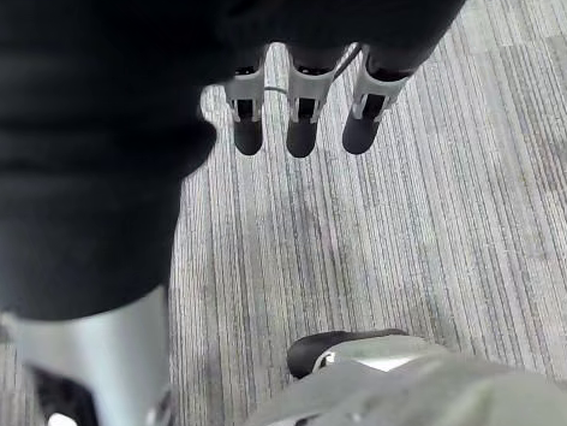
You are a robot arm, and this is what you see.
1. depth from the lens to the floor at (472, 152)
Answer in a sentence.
The depth of the floor at (472, 152) is 24.1 in.
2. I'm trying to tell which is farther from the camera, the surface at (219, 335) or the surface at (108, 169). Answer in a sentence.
Between the surface at (219, 335) and the surface at (108, 169), the object deeper in the scene is the surface at (219, 335).
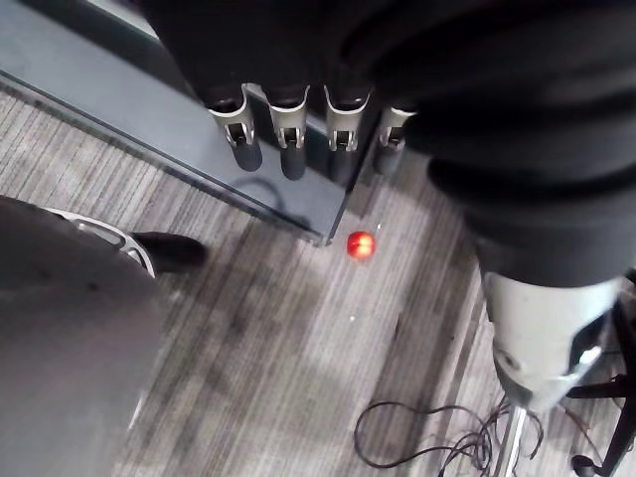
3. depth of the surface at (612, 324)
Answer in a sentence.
The depth of the surface at (612, 324) is 35.8 in.
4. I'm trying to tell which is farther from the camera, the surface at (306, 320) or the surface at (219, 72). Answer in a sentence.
Between the surface at (306, 320) and the surface at (219, 72), the object deeper in the scene is the surface at (306, 320).
